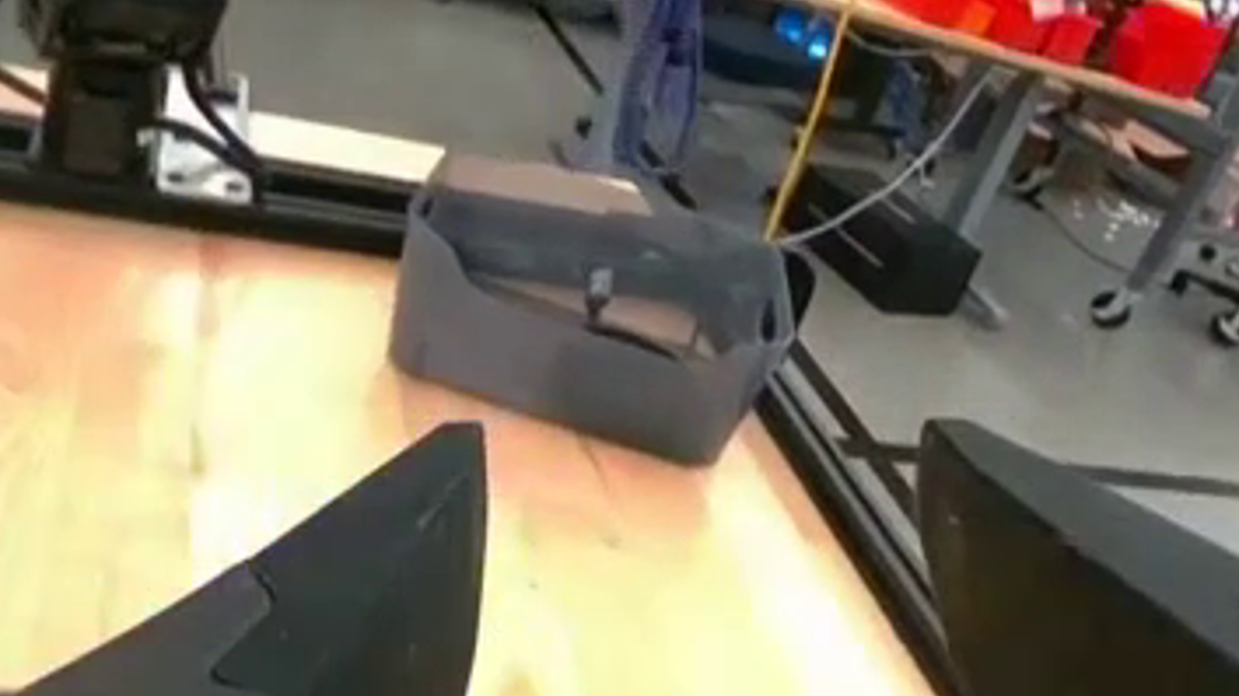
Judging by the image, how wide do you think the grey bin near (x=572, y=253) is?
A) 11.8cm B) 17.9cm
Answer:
B
